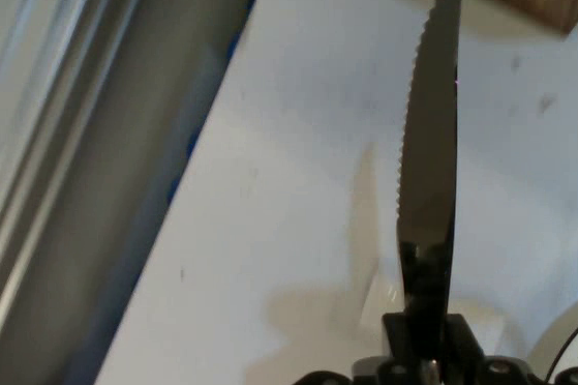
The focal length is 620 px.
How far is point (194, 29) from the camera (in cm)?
39.5
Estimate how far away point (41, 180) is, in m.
0.359
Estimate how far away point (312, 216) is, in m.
0.368
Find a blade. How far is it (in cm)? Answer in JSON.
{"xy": [426, 220], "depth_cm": 15.9}
